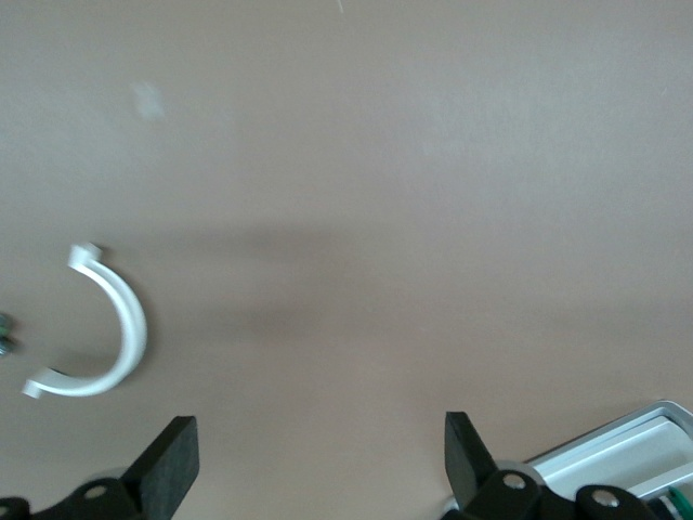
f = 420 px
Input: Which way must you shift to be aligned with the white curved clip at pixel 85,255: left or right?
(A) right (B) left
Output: (B) left
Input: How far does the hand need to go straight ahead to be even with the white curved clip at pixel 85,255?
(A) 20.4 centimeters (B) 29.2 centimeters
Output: (B) 29.2 centimeters
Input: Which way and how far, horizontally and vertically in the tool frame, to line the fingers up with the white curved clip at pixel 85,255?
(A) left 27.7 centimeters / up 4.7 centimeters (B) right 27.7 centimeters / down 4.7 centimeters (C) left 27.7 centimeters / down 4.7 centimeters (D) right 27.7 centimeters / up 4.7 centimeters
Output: (A) left 27.7 centimeters / up 4.7 centimeters
